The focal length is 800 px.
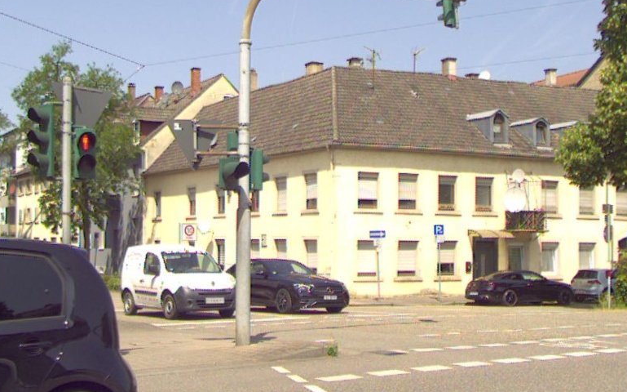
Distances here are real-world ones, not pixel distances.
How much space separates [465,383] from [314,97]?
104 ft

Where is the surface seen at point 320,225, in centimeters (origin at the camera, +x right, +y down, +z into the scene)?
(22, 126, 3513)

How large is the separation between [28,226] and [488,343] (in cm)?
6813

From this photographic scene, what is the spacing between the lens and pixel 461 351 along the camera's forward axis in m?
11.3

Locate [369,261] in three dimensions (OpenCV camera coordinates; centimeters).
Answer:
(239, 278, 3554)

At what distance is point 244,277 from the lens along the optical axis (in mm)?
11963

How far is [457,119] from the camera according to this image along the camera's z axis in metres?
40.0

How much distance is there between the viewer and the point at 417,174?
36709 millimetres

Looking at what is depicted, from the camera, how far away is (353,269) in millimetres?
35075

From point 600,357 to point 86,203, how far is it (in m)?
40.8

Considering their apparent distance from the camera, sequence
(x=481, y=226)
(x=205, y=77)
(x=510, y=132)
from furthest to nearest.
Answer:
1. (x=205, y=77)
2. (x=510, y=132)
3. (x=481, y=226)

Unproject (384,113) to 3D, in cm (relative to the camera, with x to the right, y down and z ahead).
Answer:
(321, -366, 3814)

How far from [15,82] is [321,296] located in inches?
1259

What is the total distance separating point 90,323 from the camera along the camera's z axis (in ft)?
15.1

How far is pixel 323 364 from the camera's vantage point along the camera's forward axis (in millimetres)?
9938

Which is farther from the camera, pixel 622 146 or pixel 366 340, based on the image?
pixel 622 146

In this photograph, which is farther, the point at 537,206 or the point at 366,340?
the point at 537,206

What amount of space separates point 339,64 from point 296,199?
8798mm

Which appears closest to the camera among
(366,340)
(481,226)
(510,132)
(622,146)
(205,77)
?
(366,340)

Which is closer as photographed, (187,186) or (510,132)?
(510,132)

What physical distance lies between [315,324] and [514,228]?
25.0 m

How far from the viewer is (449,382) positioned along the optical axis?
874cm

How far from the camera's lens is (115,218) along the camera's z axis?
2173 inches
